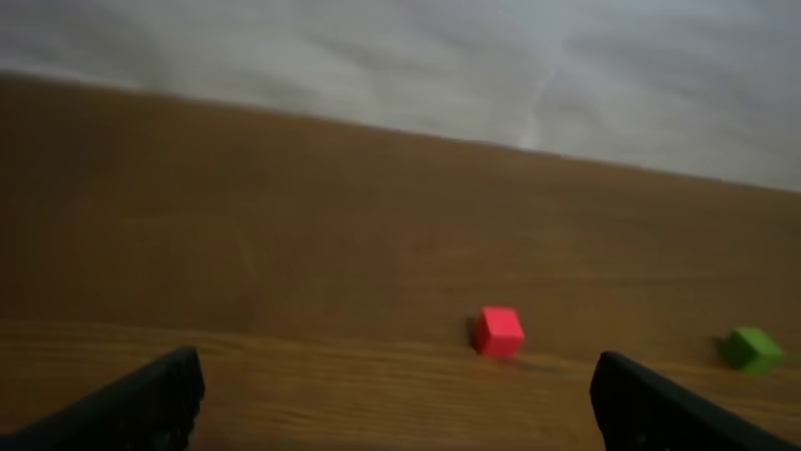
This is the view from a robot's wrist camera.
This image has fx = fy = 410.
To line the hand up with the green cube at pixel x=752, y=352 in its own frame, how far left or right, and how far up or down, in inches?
right by 11.4 inches, down by 6.7 inches
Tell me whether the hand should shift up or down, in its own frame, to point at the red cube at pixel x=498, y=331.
down
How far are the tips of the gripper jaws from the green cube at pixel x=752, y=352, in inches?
15.4 inches
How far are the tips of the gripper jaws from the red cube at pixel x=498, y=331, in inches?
8.7 inches
